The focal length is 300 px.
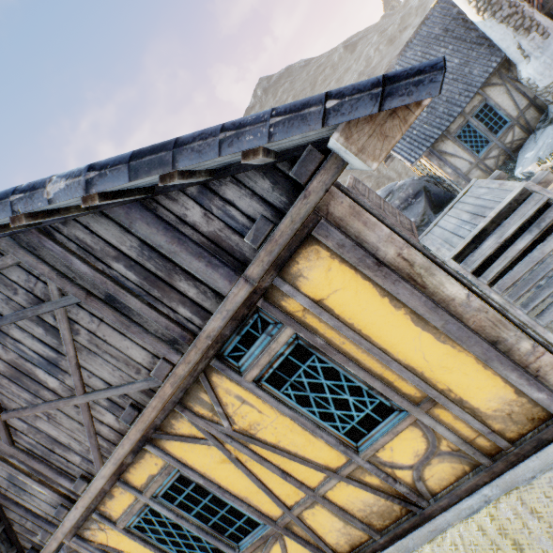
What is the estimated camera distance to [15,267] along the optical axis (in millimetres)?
2548

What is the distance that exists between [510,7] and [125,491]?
15.3 m

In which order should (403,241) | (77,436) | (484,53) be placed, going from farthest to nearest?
(484,53), (77,436), (403,241)

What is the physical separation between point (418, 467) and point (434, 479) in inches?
8.7

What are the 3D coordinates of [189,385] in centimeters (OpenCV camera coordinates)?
(-86, 107, 301)

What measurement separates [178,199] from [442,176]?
1377 centimetres

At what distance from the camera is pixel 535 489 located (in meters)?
2.44

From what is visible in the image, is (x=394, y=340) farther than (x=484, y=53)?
No

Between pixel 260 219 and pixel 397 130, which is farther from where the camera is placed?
pixel 260 219

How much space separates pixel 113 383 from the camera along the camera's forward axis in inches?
112

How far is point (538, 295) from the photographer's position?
4548 mm

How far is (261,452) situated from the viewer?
10.7 feet

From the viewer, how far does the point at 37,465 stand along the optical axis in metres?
3.35

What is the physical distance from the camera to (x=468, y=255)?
554 centimetres

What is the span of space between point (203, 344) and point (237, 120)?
1.76 metres

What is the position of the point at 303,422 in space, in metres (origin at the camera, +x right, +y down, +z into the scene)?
(0.27, 1.43, 2.99)

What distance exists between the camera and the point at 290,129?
1.30 meters

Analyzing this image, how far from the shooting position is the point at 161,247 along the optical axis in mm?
2269

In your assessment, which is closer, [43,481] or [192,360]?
[192,360]

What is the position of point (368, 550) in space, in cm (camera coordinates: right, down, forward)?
(104, 310, 349)

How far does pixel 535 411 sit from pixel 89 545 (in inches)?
221

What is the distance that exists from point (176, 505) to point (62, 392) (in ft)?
6.57

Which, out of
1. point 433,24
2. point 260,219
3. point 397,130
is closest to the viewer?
point 397,130
